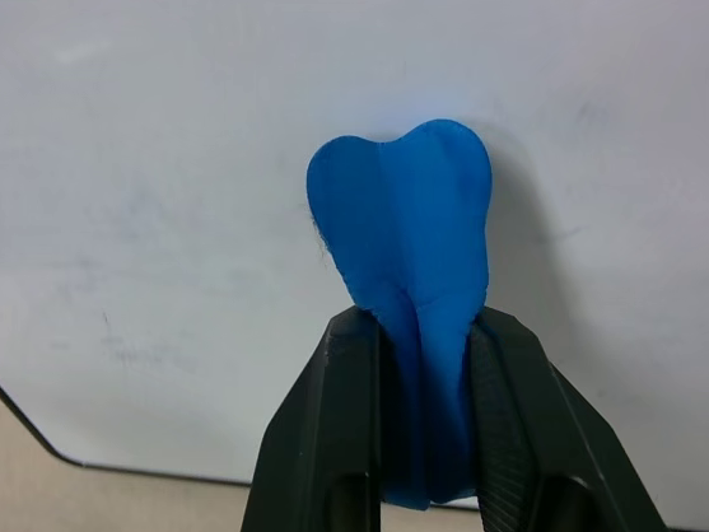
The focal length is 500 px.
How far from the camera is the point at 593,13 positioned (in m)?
0.08

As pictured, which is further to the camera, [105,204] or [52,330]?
[52,330]

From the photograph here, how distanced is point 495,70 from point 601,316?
6.1 centimetres

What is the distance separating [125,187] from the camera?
114 millimetres

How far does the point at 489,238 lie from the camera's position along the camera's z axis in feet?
0.35

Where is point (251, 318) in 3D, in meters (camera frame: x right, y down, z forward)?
(-0.028, 0.014, 0.136)

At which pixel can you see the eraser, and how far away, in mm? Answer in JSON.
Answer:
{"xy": [404, 233], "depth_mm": 90}

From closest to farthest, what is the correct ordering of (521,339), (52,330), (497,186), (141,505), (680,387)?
(521,339) → (497,186) → (680,387) → (52,330) → (141,505)

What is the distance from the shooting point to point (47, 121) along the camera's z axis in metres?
0.11

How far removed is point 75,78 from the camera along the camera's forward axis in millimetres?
101

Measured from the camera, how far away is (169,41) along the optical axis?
0.09m

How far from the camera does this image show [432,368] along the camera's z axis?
8.2 centimetres

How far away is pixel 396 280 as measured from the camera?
8.8cm

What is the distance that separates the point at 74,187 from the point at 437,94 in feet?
0.28

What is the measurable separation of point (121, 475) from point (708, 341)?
22.1 cm

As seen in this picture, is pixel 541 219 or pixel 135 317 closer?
pixel 541 219

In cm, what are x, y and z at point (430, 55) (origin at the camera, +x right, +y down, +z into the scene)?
(1.3, -3.7, 8.7)

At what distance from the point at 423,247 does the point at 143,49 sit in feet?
0.21
